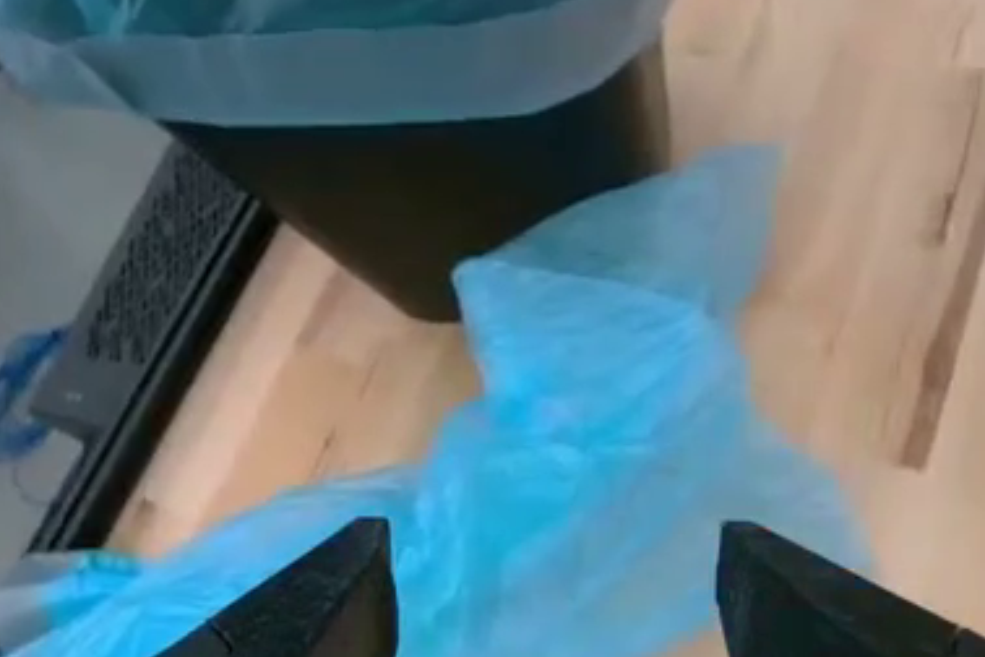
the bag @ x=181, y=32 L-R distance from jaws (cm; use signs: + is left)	+9
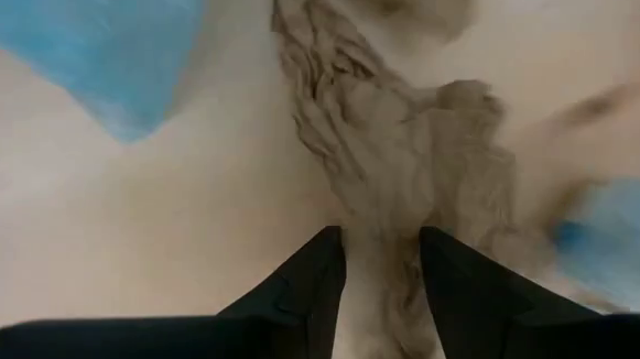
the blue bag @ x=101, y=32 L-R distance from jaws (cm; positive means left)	+6
